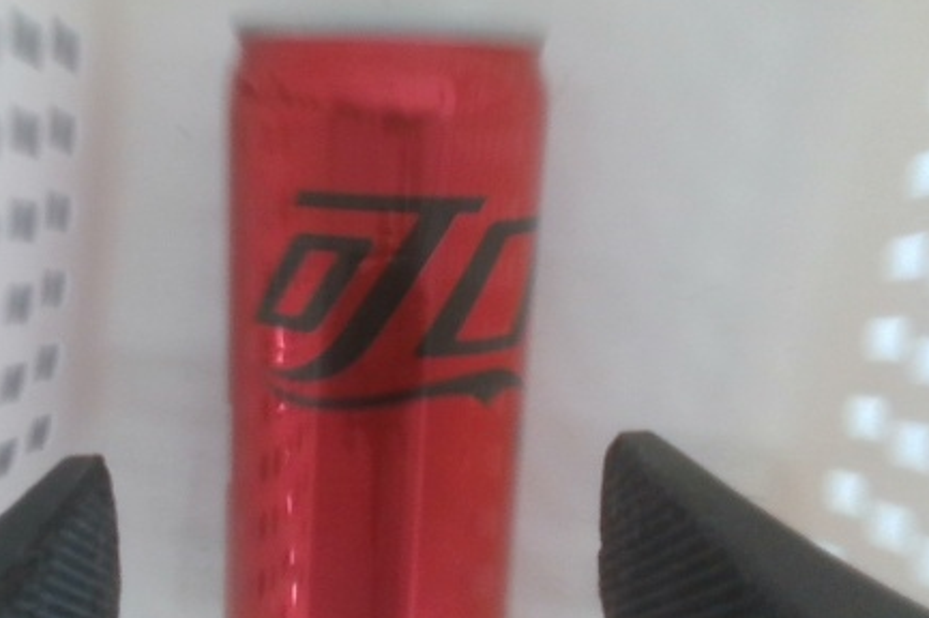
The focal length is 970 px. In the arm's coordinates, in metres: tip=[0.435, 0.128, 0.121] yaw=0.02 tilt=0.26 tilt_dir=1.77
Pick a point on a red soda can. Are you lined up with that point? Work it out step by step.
Red soda can: at (385, 335)
Going straight down, the gripper lands at: (370, 424)
Error right in the picture: about 0.002 m
Error up in the picture: about 0.016 m
Picture right, in the arm's axes = (cos(yaw), sin(yaw)) = (cos(0.02), sin(0.02)) = (1.000, 0.020)
Picture up, in the arm's axes = (-sin(yaw), cos(yaw)) = (-0.020, 1.000)
Move = error right * picture right + error up * picture up = 0.002 * (1.000, 0.020) + 0.016 * (-0.020, 1.000) = (0.002, 0.016) m
Target = tip + move = (0.435, 0.128) + (0.002, 0.016) = (0.437, 0.144) m
Distance to move = sqrt(0.002^2 + 0.016^2) = 0.016 m
Lined up (within 0.02 m)? 0.016 < 0.02, so yes
